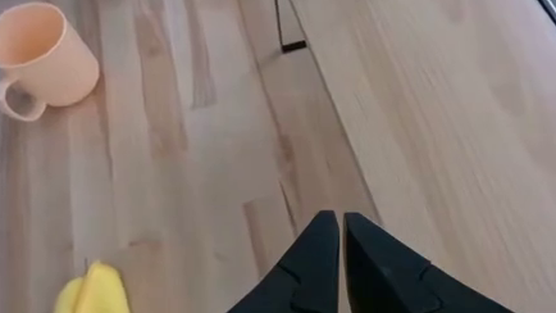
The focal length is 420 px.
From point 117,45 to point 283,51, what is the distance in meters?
0.22

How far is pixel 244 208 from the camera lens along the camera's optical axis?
438mm

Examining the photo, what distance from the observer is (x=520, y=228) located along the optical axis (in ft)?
0.84

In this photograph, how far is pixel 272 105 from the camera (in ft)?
1.61

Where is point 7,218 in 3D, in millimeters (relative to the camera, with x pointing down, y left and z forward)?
(66, 286, 460)

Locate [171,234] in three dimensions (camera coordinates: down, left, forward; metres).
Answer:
(0.079, 0.108, 0.435)

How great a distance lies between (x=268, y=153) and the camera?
463 mm

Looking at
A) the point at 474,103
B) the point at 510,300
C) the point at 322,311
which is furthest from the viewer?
the point at 474,103

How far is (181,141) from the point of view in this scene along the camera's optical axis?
1.577ft

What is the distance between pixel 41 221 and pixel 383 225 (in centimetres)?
36.9

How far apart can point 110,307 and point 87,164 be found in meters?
0.17

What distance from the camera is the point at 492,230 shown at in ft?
0.84

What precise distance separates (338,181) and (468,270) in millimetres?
203

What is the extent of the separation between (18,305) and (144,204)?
0.15 meters

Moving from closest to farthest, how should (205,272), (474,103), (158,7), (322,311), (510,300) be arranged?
(322,311), (510,300), (474,103), (205,272), (158,7)

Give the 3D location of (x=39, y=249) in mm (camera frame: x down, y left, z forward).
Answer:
(95, 243, 442)

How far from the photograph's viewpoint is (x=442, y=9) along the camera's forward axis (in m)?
0.34

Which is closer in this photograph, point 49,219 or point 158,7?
point 49,219

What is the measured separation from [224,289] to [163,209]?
4.25 inches

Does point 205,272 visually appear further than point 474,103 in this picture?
Yes

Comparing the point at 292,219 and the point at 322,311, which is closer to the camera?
the point at 322,311

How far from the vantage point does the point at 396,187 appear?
0.28m

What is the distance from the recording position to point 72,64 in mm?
473
